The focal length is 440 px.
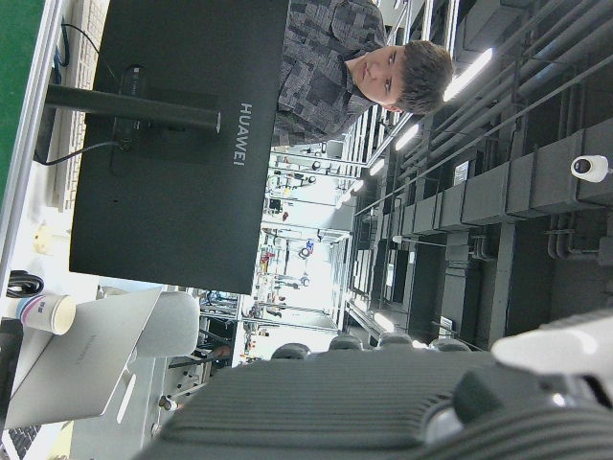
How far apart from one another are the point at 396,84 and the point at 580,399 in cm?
117.7

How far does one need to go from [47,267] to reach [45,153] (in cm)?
21.2

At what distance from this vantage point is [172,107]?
67.9cm

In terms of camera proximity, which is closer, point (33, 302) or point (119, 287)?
point (33, 302)

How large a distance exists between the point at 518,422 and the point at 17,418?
91.7cm

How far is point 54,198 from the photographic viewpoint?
793mm

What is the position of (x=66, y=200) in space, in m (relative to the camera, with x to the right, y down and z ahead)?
(-0.438, -0.059, 0.805)

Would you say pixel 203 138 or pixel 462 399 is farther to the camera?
pixel 203 138

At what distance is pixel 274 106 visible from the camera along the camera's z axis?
739 mm

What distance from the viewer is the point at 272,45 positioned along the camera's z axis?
73.6 centimetres

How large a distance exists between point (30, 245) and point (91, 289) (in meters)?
0.277

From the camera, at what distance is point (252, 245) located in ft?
2.408

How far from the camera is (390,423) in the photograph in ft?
0.275

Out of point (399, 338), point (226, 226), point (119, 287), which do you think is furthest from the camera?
point (119, 287)

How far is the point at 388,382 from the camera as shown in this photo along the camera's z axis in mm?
98

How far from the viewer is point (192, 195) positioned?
733 millimetres

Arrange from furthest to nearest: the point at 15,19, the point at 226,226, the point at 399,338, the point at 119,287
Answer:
1. the point at 119,287
2. the point at 226,226
3. the point at 15,19
4. the point at 399,338

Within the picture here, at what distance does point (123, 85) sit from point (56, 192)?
0.750 ft

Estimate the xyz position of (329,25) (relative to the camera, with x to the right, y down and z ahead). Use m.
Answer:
(0.061, -0.572, 1.221)

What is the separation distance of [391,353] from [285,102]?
1.214 metres

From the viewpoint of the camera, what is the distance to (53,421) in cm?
75.6

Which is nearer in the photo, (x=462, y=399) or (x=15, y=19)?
(x=462, y=399)

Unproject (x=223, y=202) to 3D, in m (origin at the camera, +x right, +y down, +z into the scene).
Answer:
(-0.138, -0.050, 0.732)
